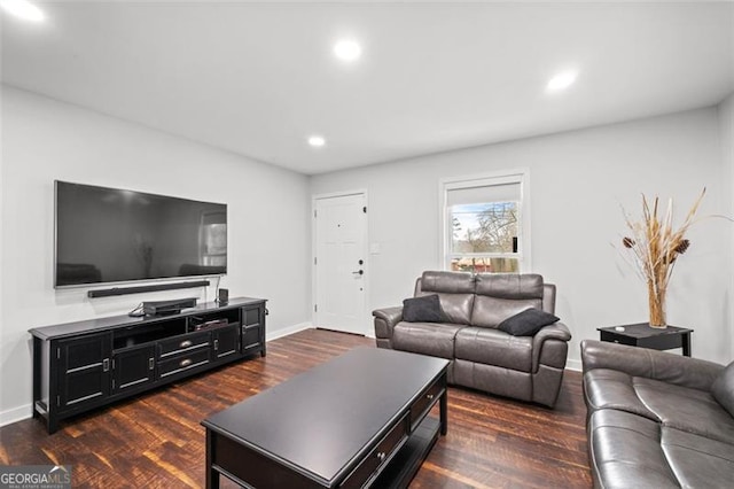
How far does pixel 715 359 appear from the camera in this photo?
276 cm

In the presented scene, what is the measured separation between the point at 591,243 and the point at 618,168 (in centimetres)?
80

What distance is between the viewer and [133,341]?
2.82 m

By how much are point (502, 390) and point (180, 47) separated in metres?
3.45

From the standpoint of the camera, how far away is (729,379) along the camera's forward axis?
62.4 inches

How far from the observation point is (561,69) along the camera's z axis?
87.2 inches

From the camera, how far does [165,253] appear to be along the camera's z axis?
128 inches

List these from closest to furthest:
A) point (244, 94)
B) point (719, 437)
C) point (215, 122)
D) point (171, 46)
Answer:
point (719, 437), point (171, 46), point (244, 94), point (215, 122)

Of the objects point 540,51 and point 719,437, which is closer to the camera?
point 719,437

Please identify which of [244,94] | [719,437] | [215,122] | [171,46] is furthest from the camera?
[215,122]

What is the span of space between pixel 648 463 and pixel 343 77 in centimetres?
264

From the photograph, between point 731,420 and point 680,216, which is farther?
point 680,216

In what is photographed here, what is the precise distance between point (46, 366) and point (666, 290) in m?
5.23

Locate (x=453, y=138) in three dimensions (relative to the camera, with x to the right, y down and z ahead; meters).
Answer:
(1.00, -1.22, 3.60)

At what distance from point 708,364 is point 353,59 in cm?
288

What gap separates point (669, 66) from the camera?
218 cm

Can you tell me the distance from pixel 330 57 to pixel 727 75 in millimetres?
2918

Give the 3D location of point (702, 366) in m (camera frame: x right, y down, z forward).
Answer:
(1.97, 0.72, 1.83)

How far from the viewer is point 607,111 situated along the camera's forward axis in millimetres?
2889

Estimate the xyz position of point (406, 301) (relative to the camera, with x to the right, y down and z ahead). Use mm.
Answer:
(435, 624, 3430)

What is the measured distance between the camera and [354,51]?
6.58 ft

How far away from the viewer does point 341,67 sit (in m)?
2.18
